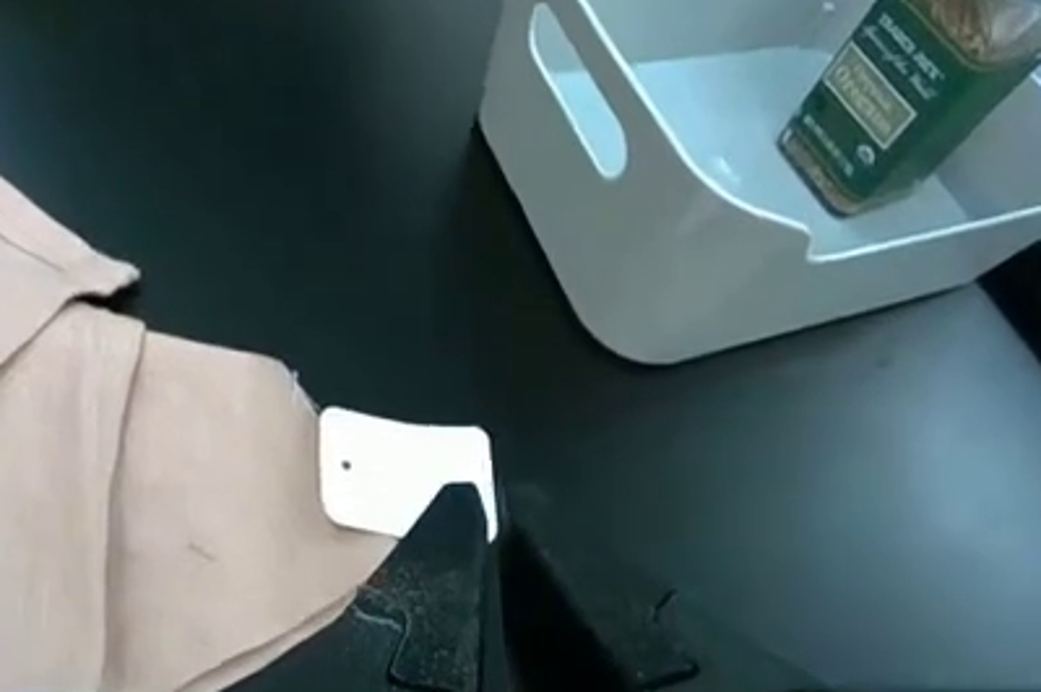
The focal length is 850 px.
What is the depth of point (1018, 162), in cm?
30.4
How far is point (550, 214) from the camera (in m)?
0.264
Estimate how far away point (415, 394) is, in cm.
24.4
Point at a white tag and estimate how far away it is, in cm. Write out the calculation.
Position in the image: (391, 461)
Edge pixels: (322, 469), (493, 483)
Size in pixels = sqrt((493 - 322)^2 + (483 - 469)^2) = 172 px
True size: about 4.8 cm
Depth = focal length * true size / size in pixels = 850 * 4.8 / 172 = 23.7 cm
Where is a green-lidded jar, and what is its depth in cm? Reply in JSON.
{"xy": [969, 19], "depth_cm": 24.6}
